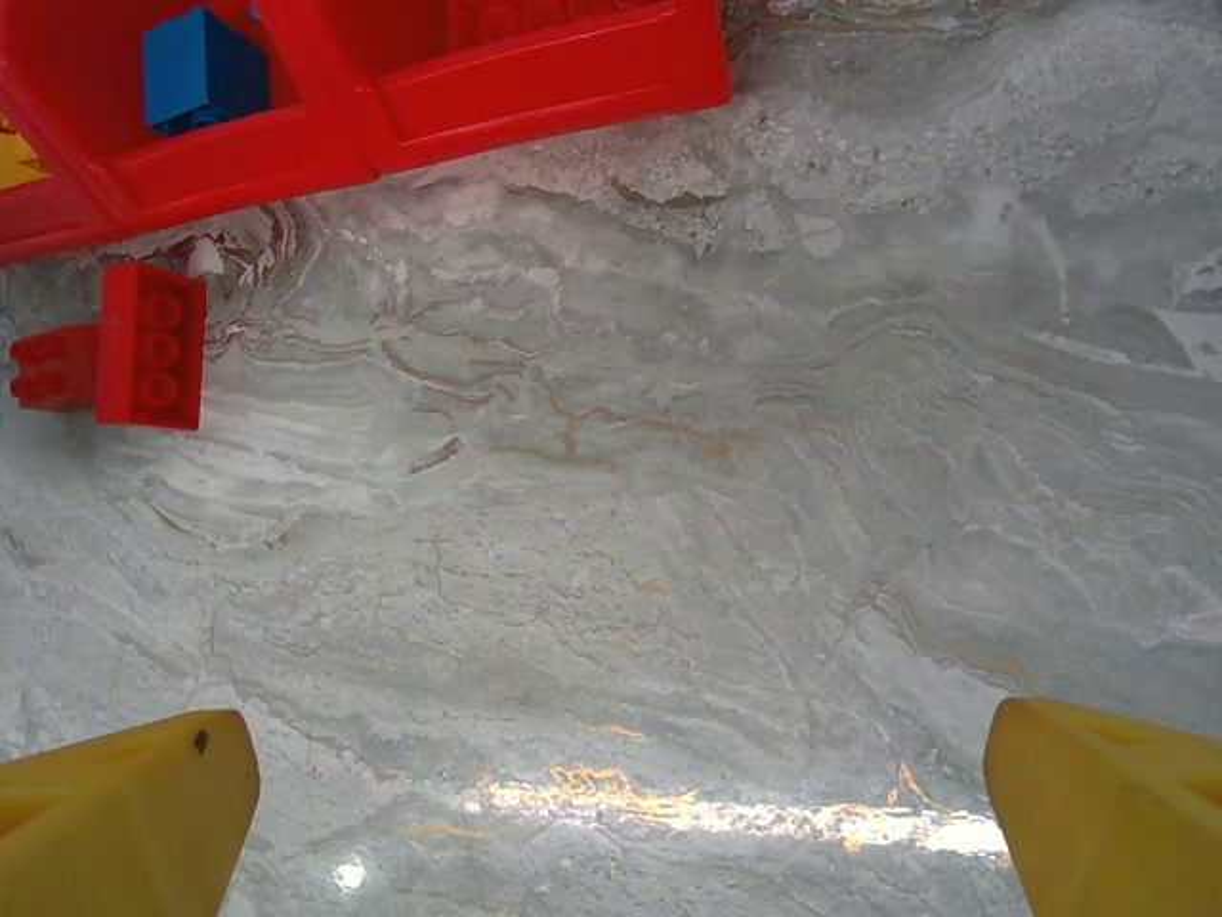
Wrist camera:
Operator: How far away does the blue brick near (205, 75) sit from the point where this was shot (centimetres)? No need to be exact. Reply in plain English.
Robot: The depth is 27 cm.
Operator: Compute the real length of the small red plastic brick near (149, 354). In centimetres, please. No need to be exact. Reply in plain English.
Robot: I'd put the small red plastic brick near (149, 354) at 6 cm.
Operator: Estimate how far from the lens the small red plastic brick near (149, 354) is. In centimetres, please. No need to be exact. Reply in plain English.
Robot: Approximately 29 cm.
